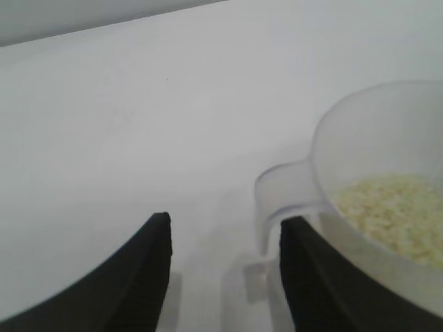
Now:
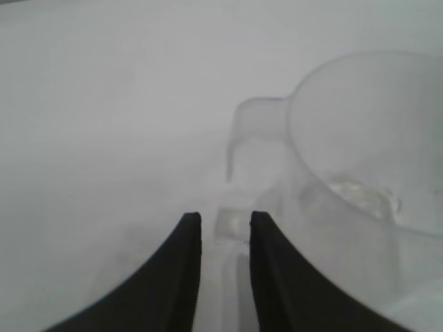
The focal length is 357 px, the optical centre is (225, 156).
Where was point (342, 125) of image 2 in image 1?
[333, 159]
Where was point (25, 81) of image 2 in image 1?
[28, 120]
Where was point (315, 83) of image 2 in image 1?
[307, 115]
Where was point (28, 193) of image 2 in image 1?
[20, 233]
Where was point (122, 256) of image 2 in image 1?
hidden
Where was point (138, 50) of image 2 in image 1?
[136, 86]
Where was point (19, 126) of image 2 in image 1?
[18, 166]
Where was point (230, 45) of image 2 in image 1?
[225, 78]
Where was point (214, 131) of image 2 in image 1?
[203, 168]
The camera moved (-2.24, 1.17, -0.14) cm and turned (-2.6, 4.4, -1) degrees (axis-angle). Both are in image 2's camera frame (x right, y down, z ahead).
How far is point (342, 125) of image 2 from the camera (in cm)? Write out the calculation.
Match in image 1: (333, 159)
Lens distortion: small
Corrected for the turn = (333, 159) rotated by (2.6, -4.4, 1) degrees = (304, 145)
Parallax in x = 304 - 342 = -38 px
Pixels from centre = 304 - 225 = 79 px
Depth = (focal length * move right - pixels from centre * move ahead) / parallax = (357 * (-2.24) - 79 * (-0.14)) / (-38) = (-799.68 - (-11.06)) / (-38) = -788.62 / (-38) = 20.8 cm
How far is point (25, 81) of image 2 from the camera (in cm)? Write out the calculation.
Match in image 1: (28, 120)
Lens distortion: small
Corrected for the turn = (28, 120) rotated by (2.6, -4.4, 1) degrees = (-10, 98)
Parallax in x = -10 - 25 = -35 px
Pixels from centre = -10 - 225 = -235 px
Depth = (focal length * move right - pixels from centre * move ahead) / parallax = (357 * (-2.24) - (-235) * (-0.14)) / (-35) = (-799.68 - 32.9) / (-35) = -832.58 / (-35) = 23.8 cm
